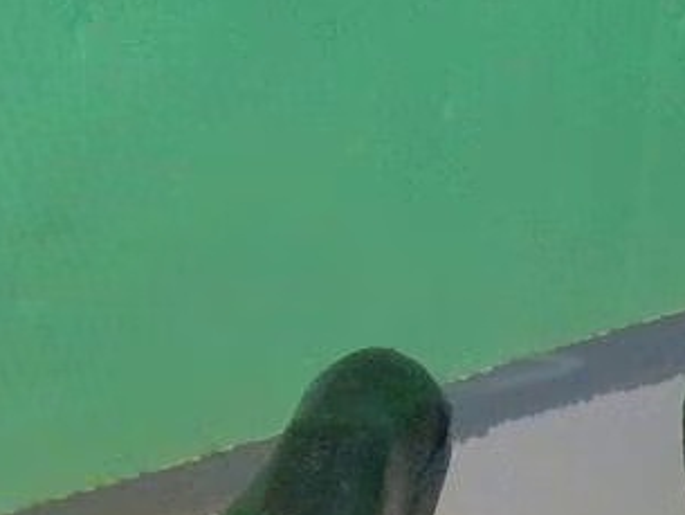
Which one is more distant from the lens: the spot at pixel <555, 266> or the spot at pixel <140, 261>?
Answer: That's the spot at pixel <555, 266>.
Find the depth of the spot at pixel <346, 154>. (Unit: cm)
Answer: 21.3 cm.
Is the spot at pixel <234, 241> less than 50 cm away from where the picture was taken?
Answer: Yep.
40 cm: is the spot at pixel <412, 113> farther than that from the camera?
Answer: Nope.
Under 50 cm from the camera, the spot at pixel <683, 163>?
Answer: Yep.
